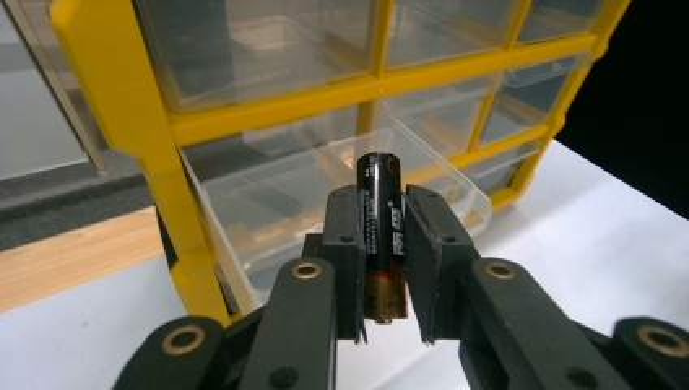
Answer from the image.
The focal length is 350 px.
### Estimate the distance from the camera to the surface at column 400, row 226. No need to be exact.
It's 4 inches away.

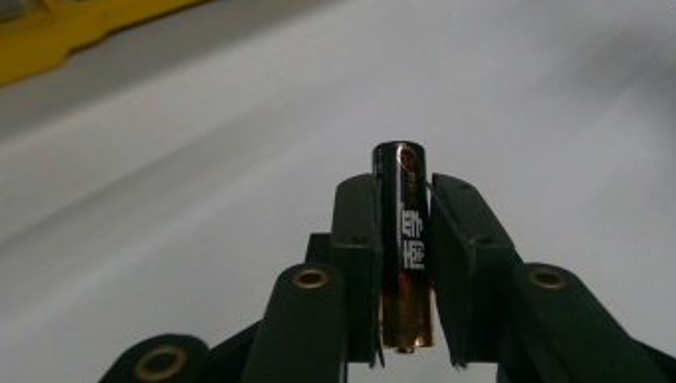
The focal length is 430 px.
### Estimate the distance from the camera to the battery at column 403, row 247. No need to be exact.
It's 3 inches away.

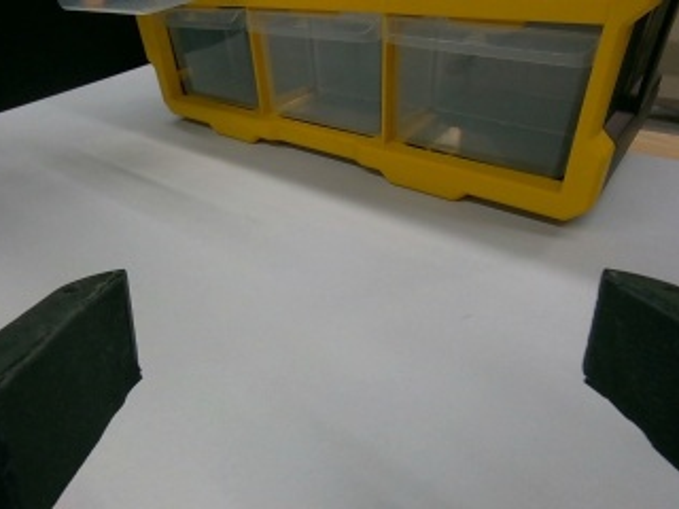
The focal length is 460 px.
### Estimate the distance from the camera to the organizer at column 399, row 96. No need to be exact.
It's 12 inches away.

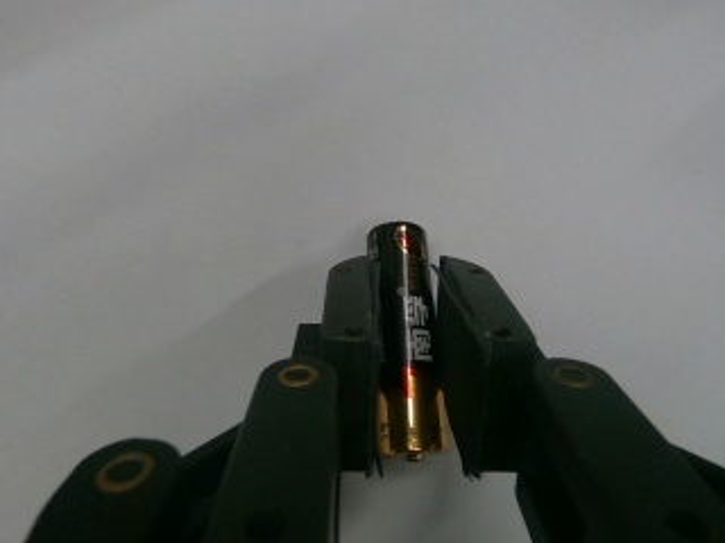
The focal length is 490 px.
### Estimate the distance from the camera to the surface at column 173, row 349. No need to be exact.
It's 4 inches away.

